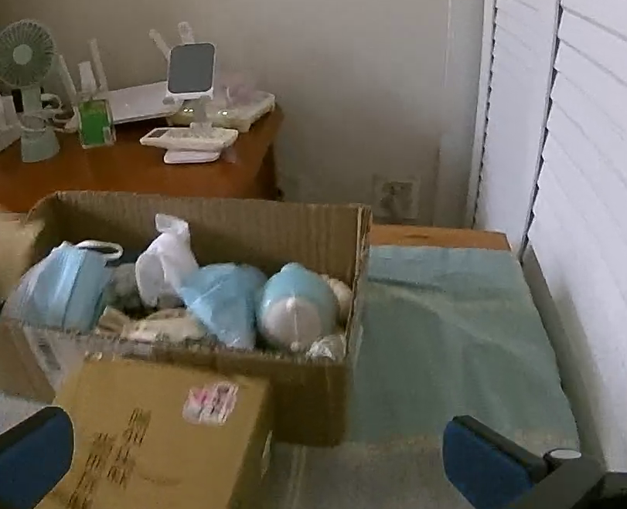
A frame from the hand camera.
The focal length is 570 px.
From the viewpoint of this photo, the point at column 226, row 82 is 86.0 cm away.
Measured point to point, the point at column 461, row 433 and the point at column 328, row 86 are 88.5 cm apart.
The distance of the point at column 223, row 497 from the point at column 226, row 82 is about 76.0 cm.
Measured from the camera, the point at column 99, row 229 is 39.2 cm away.
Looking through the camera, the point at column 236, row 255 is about 38.4 cm away.
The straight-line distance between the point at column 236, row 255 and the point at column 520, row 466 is 30.2 cm.
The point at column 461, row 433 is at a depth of 12.5 cm.
